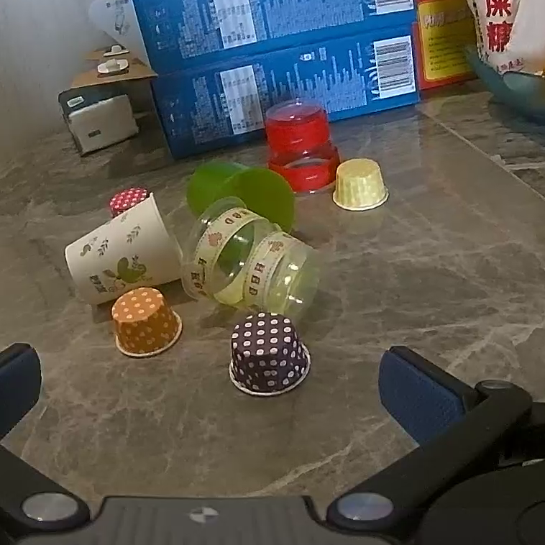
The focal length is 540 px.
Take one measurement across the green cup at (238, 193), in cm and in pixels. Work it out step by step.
Real size ~ 8.9 cm
Edges: (188, 184), (295, 203)
Size in pixels = sqrt((295 - 188)**2 + (203 - 184)**2) = 109 px
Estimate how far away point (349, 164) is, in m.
0.46
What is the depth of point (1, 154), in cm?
83.1
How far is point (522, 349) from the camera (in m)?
0.27
